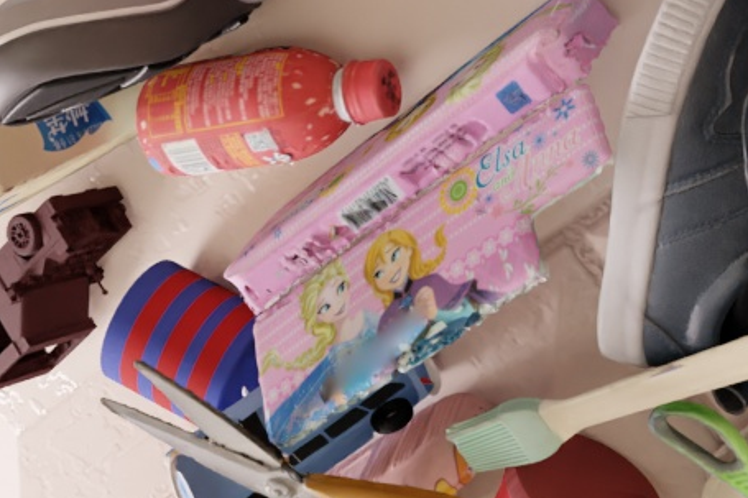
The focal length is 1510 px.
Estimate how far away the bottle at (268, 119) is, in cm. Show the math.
Opposite edges: (134, 126), (400, 88)
Actual size ≈ 13.9 cm
Apparent size = √((400 - 134)² + (126 - 88)²) = 269 px
Distance = focal length · actual size / apparent size = 1510 · 13.9 / 269 = 78.0 cm
